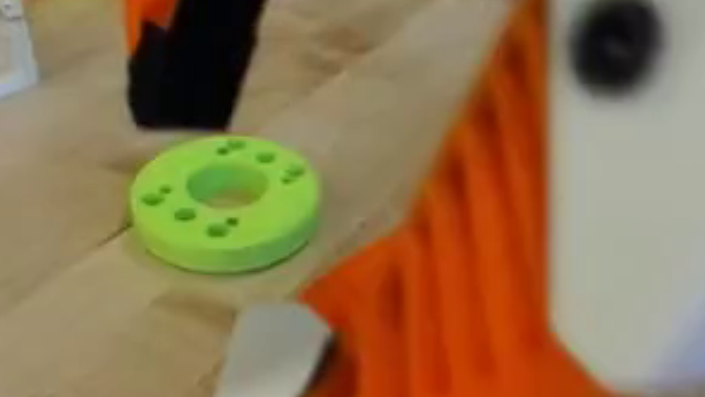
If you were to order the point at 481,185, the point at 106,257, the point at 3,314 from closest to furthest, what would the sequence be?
the point at 481,185 → the point at 3,314 → the point at 106,257

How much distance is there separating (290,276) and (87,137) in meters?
0.16

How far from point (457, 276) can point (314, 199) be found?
0.32 m

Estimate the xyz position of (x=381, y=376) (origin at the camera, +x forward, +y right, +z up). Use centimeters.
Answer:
(12.8, 0.4, -2.6)

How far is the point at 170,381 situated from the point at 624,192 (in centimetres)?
30.0

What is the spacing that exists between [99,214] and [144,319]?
7.9cm

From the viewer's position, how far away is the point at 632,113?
88 mm

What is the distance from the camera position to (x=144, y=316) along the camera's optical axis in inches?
15.31

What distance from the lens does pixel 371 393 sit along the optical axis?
129 mm

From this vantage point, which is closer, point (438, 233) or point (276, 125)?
point (438, 233)

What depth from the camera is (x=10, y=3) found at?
50.1cm

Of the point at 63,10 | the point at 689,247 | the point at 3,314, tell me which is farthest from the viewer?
the point at 63,10

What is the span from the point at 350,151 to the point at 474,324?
0.38 metres

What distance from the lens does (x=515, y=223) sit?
10.7 cm

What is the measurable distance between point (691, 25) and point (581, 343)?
0.119ft

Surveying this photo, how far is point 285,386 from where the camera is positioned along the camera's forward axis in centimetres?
14.1

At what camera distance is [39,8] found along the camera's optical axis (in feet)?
2.00

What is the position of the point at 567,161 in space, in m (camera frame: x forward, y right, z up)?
(0.094, 0.024, 0.004)

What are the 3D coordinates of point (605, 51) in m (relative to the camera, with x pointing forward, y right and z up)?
(0.090, 0.027, 0.016)

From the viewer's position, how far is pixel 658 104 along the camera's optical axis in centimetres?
8.5

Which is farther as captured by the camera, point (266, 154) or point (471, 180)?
point (266, 154)

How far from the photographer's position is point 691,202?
8.3 cm

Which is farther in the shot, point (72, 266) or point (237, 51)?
point (72, 266)
